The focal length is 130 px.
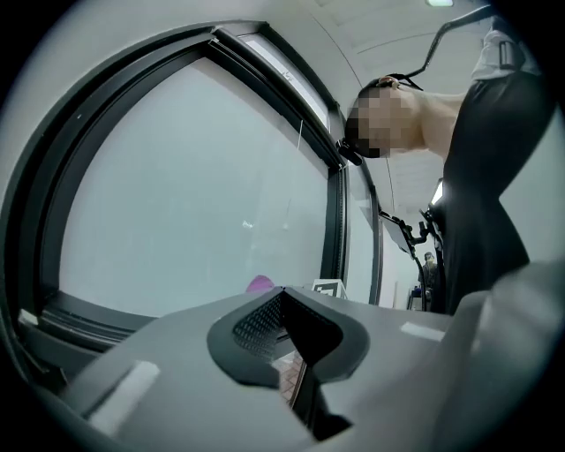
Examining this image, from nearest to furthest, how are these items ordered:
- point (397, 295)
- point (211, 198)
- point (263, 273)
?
point (211, 198)
point (263, 273)
point (397, 295)

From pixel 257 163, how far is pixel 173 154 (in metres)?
0.240

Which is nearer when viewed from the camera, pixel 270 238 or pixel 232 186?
pixel 232 186

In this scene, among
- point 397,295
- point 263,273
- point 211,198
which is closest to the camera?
point 211,198

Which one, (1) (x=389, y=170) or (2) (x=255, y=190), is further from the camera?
(1) (x=389, y=170)

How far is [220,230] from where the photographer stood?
1.003 ft

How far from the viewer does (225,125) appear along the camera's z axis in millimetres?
321

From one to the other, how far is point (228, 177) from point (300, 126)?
0.441 m

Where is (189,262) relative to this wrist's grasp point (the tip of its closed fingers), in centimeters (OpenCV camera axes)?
(-20.7, 2.7, 13.7)

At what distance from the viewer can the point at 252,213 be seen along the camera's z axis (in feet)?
1.232

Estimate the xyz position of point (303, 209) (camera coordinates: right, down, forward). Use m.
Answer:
(0.088, -0.066, 0.553)

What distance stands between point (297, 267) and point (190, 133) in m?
0.549

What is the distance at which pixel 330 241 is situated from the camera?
64.4 centimetres

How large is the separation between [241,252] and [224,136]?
33.0 cm

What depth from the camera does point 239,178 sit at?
35.3cm

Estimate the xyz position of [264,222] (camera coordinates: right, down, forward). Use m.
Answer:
(-0.055, -0.010, 0.406)

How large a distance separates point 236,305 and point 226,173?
33.6 centimetres

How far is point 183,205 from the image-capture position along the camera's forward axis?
0.247m

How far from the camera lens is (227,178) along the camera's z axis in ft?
1.069

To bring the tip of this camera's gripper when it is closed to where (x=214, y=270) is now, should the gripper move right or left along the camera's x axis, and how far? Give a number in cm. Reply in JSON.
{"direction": "left", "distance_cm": 16.6}

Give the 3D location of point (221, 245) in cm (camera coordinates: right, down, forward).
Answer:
(-14.8, 5.0, 30.4)

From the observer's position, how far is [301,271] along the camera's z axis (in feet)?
1.703

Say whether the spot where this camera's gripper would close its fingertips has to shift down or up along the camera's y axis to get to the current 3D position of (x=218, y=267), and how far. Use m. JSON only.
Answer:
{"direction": "down", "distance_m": 0.049}

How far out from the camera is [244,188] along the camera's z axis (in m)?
0.364

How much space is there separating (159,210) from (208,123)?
266mm

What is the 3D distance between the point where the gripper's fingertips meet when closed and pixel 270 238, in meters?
0.312

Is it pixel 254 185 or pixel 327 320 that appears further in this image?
pixel 254 185
